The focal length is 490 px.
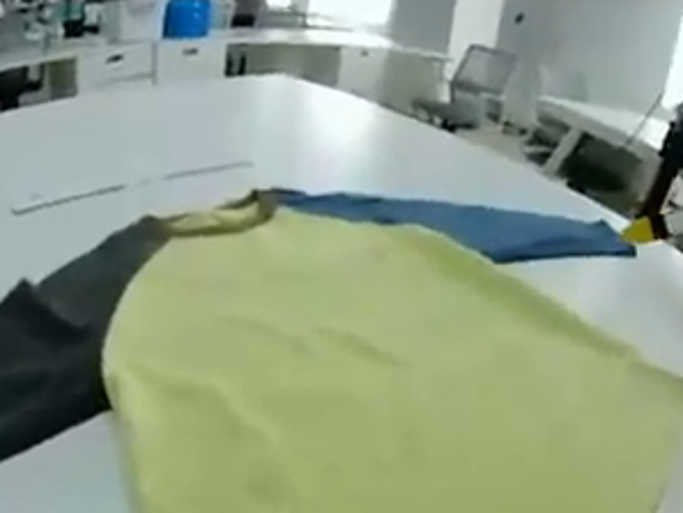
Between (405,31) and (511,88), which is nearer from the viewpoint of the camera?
(511,88)

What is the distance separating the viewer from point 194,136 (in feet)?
2.20

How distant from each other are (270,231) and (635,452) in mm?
333

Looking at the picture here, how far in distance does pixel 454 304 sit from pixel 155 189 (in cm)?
33.5

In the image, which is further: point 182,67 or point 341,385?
point 182,67

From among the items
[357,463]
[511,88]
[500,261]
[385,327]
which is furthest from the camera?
[511,88]

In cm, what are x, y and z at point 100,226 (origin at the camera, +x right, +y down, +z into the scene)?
(-22.3, -3.4, 41.5)

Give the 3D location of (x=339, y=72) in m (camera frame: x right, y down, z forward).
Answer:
(-0.008, -1.172, 2.942)

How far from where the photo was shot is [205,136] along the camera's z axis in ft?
2.23

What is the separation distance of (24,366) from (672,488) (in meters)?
0.41

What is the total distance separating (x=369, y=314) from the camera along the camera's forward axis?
0.34 m

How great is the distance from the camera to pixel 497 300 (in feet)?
1.22

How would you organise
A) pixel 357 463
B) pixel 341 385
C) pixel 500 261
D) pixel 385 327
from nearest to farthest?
1. pixel 357 463
2. pixel 341 385
3. pixel 385 327
4. pixel 500 261

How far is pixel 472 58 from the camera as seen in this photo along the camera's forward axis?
3259 millimetres

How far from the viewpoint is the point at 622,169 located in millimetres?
2365

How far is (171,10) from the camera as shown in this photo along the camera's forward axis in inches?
89.56

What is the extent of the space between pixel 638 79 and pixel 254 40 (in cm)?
337.0

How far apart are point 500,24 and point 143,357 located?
510.2 cm

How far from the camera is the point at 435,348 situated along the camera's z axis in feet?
1.02

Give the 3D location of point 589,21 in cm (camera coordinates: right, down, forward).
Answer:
(231.3, -231.3, 380.7)

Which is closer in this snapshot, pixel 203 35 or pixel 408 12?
pixel 203 35

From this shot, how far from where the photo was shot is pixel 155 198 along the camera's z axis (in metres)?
0.48

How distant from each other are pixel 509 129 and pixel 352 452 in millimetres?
3227
